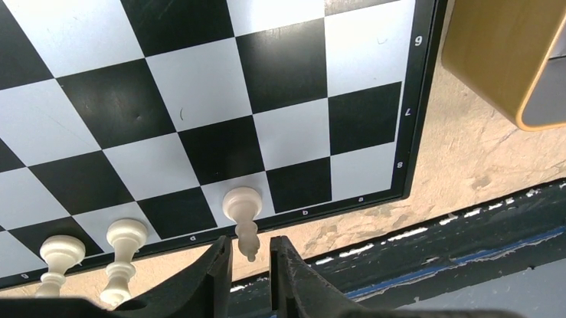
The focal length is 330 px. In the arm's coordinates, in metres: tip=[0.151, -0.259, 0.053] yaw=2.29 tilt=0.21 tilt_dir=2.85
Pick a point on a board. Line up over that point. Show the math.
Board: pixel (131, 106)
Where the gripper would land: (252, 227)
Offset right in the picture ≈ -0.042 m
Offset up in the picture ≈ 0.057 m
Picture right, in the arm's axes = (cos(yaw), sin(yaw)) = (cos(2.29), sin(2.29)) = (-0.659, 0.752)
Picture up, in the arm's axes = (-sin(yaw), cos(yaw)) = (-0.752, -0.659)
Move = offset right × picture right + offset up × picture up = -0.042 × (-0.659, 0.752) + 0.057 × (-0.752, -0.659) = (-0.015, -0.069) m
New position = tip + move = (0.151, -0.259) + (-0.015, -0.069) = (0.136, -0.328) m
Length of the move = √((-0.015)² + (-0.069)²) = 0.071 m
Lined up before the move (within 0.02 m)? 0.071 ≥ 0.02, so no
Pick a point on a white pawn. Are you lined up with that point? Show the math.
White pawn: pixel (126, 230)
Where the gripper would land: (252, 227)
Offset right in the picture ≈ -0.061 m
Offset up in the picture ≈ -0.005 m
Picture right, in the arm's axes = (cos(yaw), sin(yaw)) = (cos(2.29), sin(2.29)) = (-0.659, 0.752)
Picture up, in the arm's axes = (-sin(yaw), cos(yaw)) = (-0.752, -0.659)
Move = offset right × picture right + offset up × picture up = -0.061 × (-0.659, 0.752) + (-0.005) × (-0.752, -0.659) = (0.044, -0.043) m
New position = tip + move = (0.151, -0.259) + (0.044, -0.043) = (0.195, -0.302) m
Length of the move = √(0.044² + (-0.043)²) = 0.062 m
Lined up (within 0.02 m)? 0.062 ≥ 0.02, so no
